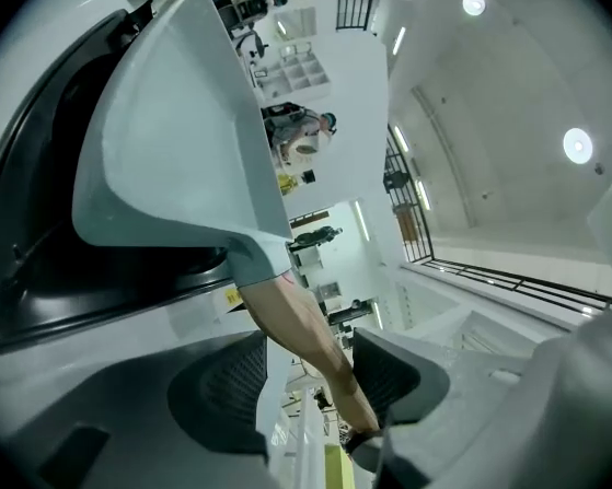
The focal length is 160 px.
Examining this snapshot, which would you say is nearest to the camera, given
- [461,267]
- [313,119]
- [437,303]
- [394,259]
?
[313,119]

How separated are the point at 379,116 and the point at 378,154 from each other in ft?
2.405

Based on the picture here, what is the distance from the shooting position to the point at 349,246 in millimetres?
4863

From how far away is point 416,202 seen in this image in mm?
3784

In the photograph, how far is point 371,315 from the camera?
6.293 meters

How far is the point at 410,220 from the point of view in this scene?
3.803 metres

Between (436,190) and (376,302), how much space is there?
194.13 inches

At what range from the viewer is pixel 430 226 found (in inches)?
242.32

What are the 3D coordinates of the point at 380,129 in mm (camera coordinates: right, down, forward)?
(1185, -1880, 2226)

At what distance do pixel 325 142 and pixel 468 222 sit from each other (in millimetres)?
5623

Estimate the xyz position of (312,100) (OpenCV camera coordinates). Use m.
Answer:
(0.083, -2.400, 2.238)

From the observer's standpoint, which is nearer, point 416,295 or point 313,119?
point 313,119

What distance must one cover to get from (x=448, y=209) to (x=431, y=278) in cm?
435.2

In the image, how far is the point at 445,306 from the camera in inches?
72.86

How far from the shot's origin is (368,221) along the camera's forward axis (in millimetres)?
4733

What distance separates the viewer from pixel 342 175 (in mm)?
2344

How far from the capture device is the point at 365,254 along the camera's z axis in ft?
15.975

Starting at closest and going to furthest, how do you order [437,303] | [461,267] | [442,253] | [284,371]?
1. [284,371]
2. [437,303]
3. [461,267]
4. [442,253]

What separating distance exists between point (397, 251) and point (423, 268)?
0.969 meters

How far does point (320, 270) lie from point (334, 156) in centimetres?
342.2

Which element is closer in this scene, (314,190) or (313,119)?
(313,119)

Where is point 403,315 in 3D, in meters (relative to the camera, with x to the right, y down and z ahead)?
(2.566, 1.889, 3.758)

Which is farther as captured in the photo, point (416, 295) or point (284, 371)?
point (416, 295)
